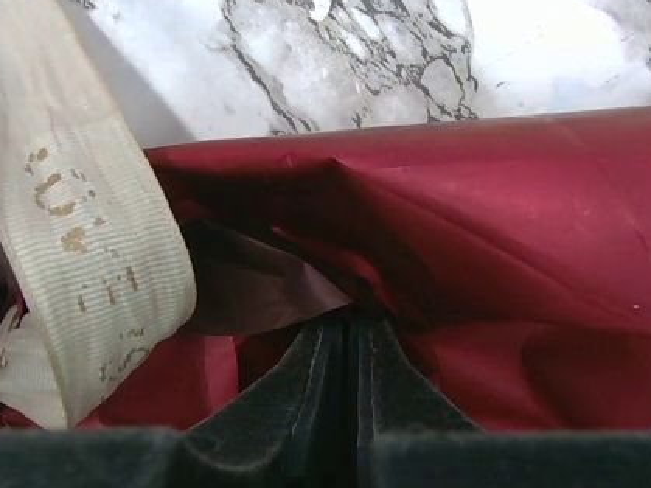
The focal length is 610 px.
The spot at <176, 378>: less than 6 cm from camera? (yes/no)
no
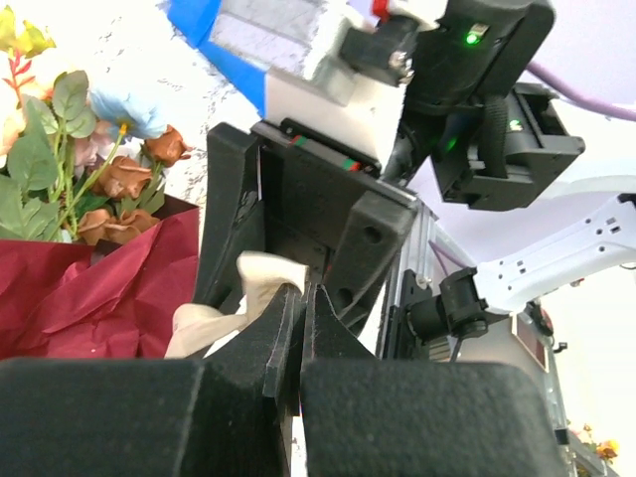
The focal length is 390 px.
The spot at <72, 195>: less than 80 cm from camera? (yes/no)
yes
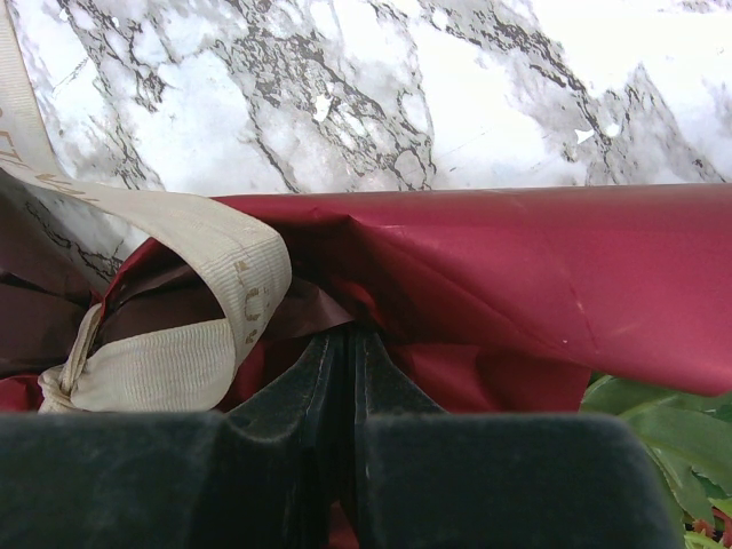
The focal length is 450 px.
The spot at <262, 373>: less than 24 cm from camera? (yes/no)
yes
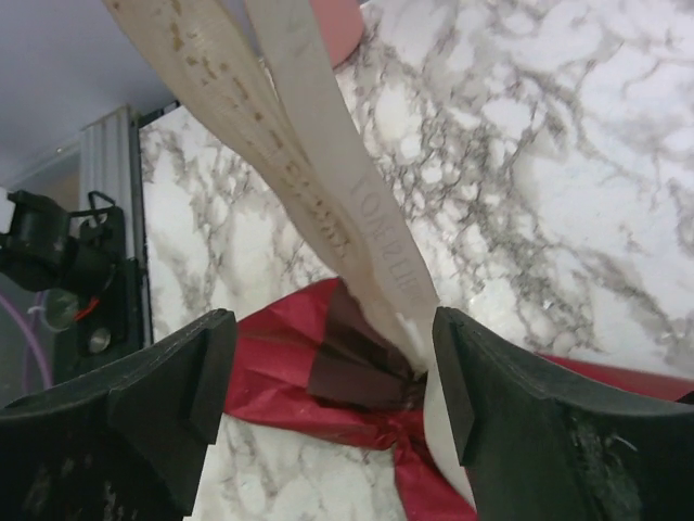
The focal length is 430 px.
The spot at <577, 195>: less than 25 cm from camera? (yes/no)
no
